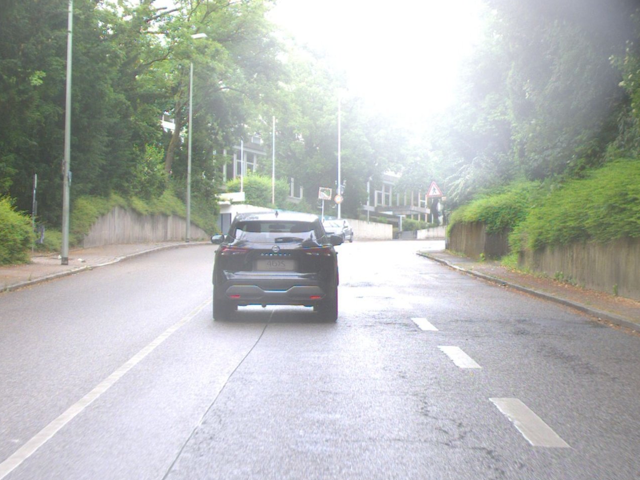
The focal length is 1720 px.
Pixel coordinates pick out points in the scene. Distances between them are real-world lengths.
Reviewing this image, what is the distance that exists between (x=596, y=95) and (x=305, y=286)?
1699 cm

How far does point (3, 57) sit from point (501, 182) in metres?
28.0

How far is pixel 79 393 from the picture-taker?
1462 centimetres

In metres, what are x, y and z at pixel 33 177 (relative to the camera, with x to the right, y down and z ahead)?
(-9.83, -2.12, 58.96)

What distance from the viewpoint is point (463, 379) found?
52.4 ft

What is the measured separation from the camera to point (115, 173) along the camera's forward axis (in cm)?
6913

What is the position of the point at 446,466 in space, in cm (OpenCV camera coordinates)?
(78, 138, 1052)

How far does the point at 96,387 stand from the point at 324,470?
5.06m

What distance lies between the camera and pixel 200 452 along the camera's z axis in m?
11.1

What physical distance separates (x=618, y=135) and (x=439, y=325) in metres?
20.6

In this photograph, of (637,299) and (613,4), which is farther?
(637,299)

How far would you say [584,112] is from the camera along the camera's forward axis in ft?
135

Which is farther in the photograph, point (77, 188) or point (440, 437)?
point (77, 188)

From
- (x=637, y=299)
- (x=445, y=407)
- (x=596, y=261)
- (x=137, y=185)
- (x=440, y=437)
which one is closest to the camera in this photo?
(x=440, y=437)

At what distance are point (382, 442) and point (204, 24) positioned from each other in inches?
2529

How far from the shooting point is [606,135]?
4105 centimetres

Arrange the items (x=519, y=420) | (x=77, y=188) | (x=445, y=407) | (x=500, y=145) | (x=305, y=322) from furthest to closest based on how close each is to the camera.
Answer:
(x=500, y=145)
(x=77, y=188)
(x=305, y=322)
(x=445, y=407)
(x=519, y=420)

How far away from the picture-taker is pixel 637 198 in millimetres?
31804

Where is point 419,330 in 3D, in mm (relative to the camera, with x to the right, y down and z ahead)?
(1308, 1182, 22630)

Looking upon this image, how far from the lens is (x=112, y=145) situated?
61215mm

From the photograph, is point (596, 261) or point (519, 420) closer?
point (519, 420)

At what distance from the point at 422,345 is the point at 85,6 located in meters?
31.1

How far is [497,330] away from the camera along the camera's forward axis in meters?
22.9
